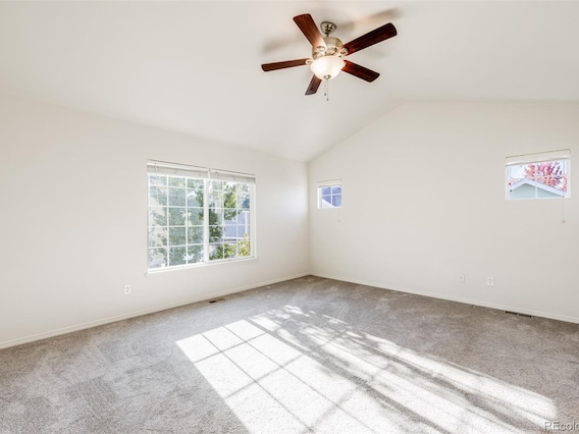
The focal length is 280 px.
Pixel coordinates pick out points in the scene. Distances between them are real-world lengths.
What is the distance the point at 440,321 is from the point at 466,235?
4.57 ft

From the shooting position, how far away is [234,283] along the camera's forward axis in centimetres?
462

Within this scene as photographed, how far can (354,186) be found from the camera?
522 centimetres

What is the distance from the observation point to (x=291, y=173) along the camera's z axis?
18.5 feet

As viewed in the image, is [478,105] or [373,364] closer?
[373,364]

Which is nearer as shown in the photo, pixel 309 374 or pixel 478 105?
pixel 309 374

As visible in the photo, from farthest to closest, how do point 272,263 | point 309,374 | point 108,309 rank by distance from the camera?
point 272,263
point 108,309
point 309,374

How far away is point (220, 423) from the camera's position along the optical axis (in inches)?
66.5

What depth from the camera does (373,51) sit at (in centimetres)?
298

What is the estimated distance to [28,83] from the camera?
8.61ft

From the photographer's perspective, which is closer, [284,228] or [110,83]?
[110,83]

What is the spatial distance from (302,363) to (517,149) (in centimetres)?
372

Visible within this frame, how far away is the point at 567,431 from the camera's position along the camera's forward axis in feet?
5.41

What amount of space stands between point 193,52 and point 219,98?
0.76 meters

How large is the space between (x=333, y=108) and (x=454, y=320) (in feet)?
10.6

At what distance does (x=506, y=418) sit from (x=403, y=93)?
3.86m

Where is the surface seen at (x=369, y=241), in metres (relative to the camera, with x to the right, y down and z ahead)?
(1.42, 0.45, 5.03)

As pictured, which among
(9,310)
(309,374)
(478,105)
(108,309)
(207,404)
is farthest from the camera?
(478,105)

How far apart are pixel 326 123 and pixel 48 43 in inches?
137

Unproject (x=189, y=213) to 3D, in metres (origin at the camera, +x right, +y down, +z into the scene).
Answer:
(-1.50, -0.05, 4.12)

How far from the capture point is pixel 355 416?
1766mm

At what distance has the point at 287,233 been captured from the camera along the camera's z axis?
5536mm

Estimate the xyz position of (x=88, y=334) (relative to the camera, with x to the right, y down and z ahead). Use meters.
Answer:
(-2.17, 1.27, 2.95)
